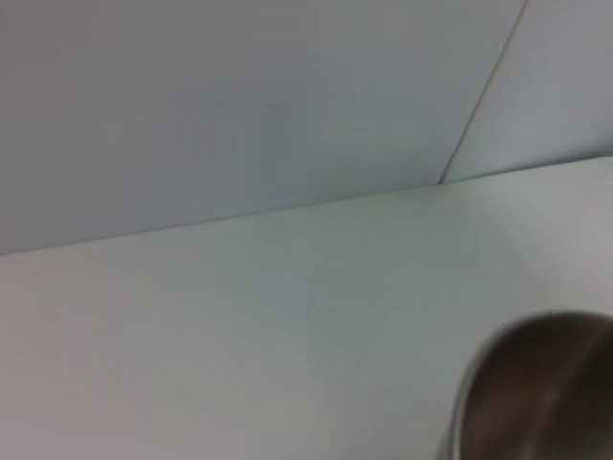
Input: Quick one: depth of the surface at <226, 425>? Reply in plain English.
Output: Roughly 299 millimeters from the viewpoint.
Input: Quick one: depth of the bowl seen at <541, 387>? Reply in plain English.
Output: Roughly 310 millimeters from the viewpoint.
Input: Quick one: depth of the white tabletop seen at <239, 327>? Reply in plain English.
Output: Roughly 354 millimeters from the viewpoint.
Input: Quick one: depth of the surface at <524, 84>? Reply in plain English.
Output: Roughly 552 millimeters from the viewpoint.
Input: Quick one: depth of the surface at <37, 267>? Reply in plain English.
Output: Roughly 353 millimeters from the viewpoint.
Input: Quick one: depth of the surface at <221, 269>? Reply in plain English.
Output: Roughly 392 millimeters from the viewpoint.
Input: What is the direct line distance between the surface at <226, 425> and the bowl seen at <541, 387>? Reply in plain English.
Output: Looks like 166 millimeters.
Input: what is distance of the surface at <573, 274> to the camera
Reply in plain English.
Output: It's 502 millimeters away.
